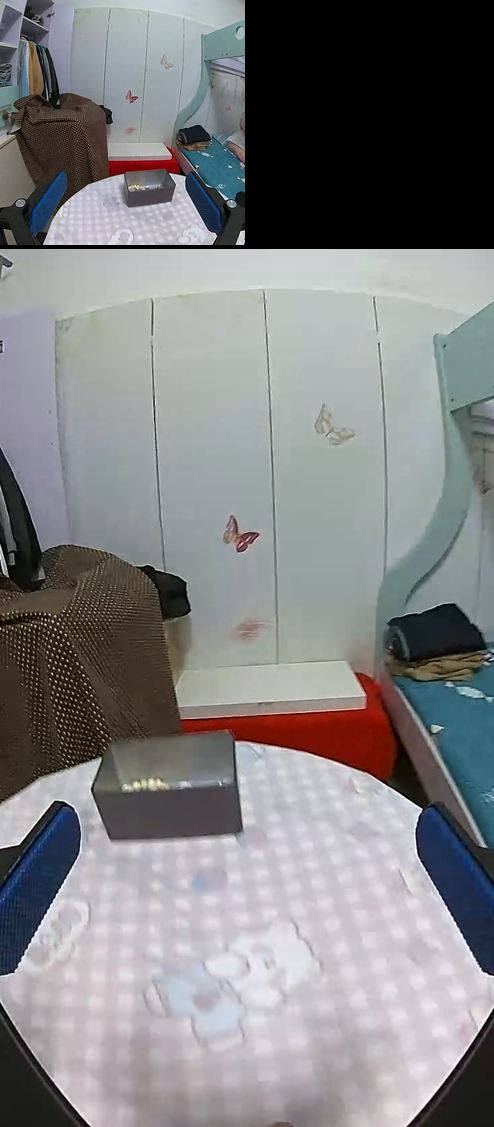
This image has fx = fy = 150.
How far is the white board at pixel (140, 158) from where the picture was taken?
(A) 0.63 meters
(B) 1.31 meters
(B)
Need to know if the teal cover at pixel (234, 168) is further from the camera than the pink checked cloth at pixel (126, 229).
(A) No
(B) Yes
(B)
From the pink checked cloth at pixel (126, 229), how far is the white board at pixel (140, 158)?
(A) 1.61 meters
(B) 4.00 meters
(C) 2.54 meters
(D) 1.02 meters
(D)
